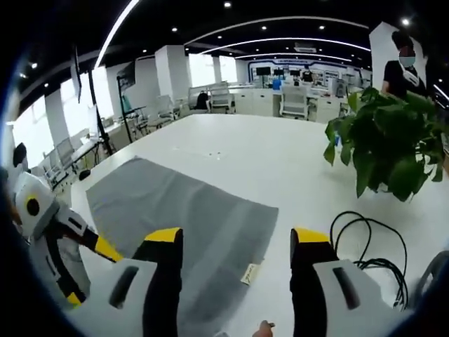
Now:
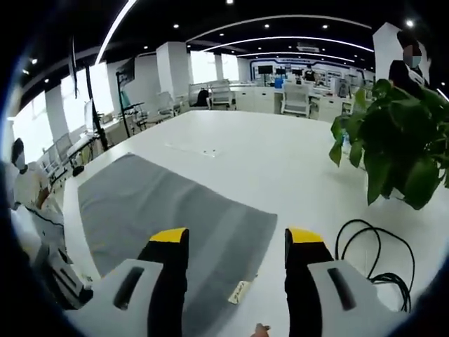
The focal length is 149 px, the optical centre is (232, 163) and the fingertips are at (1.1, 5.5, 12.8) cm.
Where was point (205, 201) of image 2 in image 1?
[215, 199]
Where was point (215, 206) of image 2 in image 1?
[224, 202]
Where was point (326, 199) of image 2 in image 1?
[321, 195]
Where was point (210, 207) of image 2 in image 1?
[219, 204]
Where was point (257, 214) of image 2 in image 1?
[261, 208]
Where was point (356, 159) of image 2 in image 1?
[346, 158]
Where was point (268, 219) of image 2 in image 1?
[270, 212]
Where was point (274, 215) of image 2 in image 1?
[276, 209]
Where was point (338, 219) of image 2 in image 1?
[332, 211]
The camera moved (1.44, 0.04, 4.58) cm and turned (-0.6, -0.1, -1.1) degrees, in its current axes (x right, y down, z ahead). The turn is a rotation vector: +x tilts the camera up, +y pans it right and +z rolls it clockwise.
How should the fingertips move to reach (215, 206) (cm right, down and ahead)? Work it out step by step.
Same point in image 1: (224, 202)
Lens distortion: small
Without the rotation = (224, 202) rotated by (0.6, 0.1, 1.1) degrees = (224, 200)
Shift in x = 224 - 215 = 9 px, too small to triangulate
Depth by eye: about 30.5 cm
Right of the camera: about -3.5 cm
Down from the camera: about 9.0 cm
Offset = (right, down, depth) - fingertips = (-3.5, 9.0, 30.5) - (1.1, 5.5, 12.8) = (-4.6, 3.5, 17.7) cm
Between the fingers? no
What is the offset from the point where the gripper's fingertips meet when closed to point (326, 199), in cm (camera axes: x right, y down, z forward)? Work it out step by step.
Same point in image 1: (321, 195)
Lens distortion: too large to triangulate
Depth by eye: about 28.0 cm
Right of the camera: about 21.4 cm
Down from the camera: about 8.2 cm
Offset = (right, down, depth) - fingertips = (21.4, 8.2, 28.0) - (1.1, 5.5, 12.8) = (20.3, 2.7, 15.2) cm
Between the fingers? no
